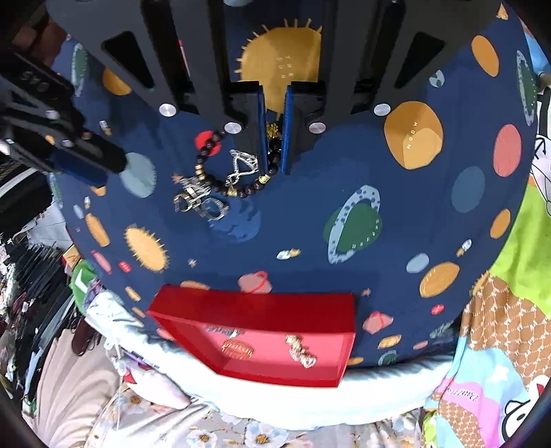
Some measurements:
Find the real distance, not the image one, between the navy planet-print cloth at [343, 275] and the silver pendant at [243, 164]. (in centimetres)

13

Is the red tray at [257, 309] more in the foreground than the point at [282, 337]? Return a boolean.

True

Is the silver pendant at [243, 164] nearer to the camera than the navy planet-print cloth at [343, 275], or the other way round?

silver pendant

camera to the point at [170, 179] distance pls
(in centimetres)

17

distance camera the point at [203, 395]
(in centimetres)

77

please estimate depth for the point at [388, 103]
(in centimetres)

6

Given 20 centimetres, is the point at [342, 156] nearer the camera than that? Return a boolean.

True

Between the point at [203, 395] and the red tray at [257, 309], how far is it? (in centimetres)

103

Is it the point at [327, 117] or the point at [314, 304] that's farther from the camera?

point at [314, 304]

